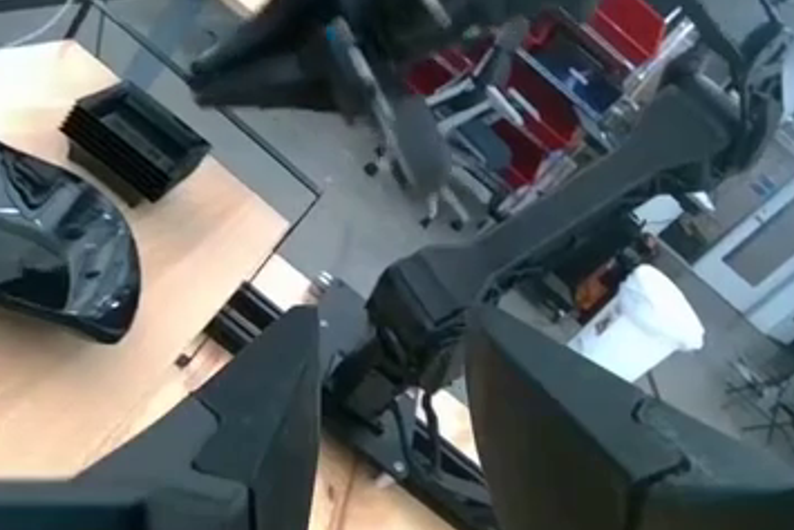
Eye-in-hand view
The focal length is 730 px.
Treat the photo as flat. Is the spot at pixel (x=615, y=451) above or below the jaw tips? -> below
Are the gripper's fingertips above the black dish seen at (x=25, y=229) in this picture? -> no
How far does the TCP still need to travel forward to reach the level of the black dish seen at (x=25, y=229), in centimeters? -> about 16.0 cm
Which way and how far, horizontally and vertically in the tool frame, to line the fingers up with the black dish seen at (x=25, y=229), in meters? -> left: 0.128 m, then down: 0.043 m
